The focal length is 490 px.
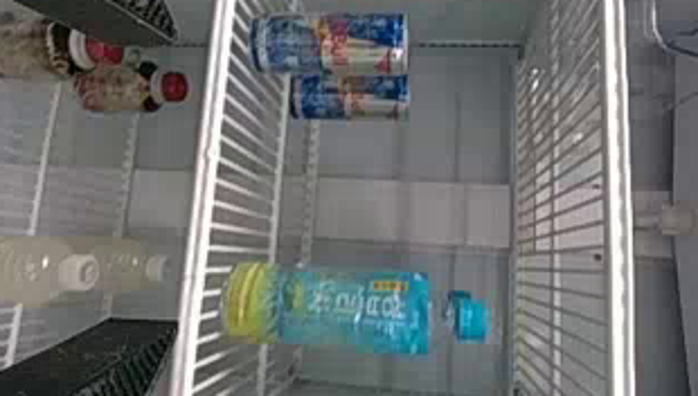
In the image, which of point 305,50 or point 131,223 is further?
point 131,223

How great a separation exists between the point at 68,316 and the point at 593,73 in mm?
672

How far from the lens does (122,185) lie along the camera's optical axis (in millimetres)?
721

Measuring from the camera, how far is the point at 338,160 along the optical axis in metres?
0.704

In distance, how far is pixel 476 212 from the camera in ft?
2.133

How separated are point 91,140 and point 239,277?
427 mm

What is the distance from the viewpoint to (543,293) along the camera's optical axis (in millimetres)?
544

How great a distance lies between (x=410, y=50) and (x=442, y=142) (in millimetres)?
139

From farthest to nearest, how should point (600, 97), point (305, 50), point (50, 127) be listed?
point (50, 127)
point (305, 50)
point (600, 97)

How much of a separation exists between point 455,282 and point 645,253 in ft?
0.782

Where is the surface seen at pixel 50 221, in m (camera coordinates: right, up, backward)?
(-0.380, -0.030, -0.625)

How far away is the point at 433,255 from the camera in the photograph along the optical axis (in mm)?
666

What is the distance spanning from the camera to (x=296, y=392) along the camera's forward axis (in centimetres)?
60.4

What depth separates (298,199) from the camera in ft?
2.209

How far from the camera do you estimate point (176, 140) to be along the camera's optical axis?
0.734 metres

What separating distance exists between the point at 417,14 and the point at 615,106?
0.339m

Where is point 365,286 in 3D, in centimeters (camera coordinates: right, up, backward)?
(1.3, -6.8, -37.9)

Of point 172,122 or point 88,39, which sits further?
point 172,122

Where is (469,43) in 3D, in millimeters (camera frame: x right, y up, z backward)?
(164, 211, -658)

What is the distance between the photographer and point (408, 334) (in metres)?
0.364

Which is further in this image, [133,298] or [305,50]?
[133,298]

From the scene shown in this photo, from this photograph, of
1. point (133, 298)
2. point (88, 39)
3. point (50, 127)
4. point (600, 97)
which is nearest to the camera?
point (600, 97)

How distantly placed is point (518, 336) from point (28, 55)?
0.616 meters
